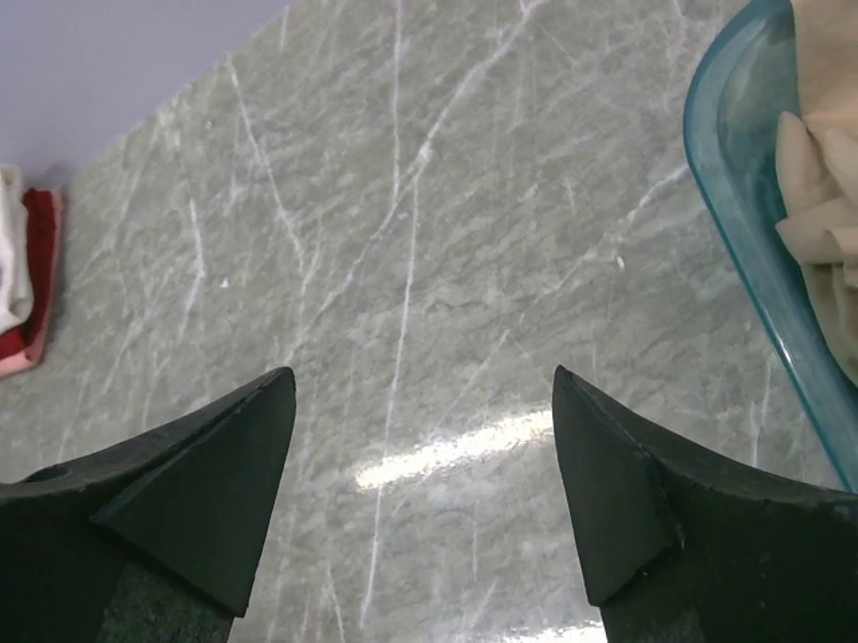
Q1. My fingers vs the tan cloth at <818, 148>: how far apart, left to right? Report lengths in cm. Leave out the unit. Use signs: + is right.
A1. +20.5

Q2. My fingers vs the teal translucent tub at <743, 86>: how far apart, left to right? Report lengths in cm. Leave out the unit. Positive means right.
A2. +15.1

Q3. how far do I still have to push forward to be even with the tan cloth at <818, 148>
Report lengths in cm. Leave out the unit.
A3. 16.8

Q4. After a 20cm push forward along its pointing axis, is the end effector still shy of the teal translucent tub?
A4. No

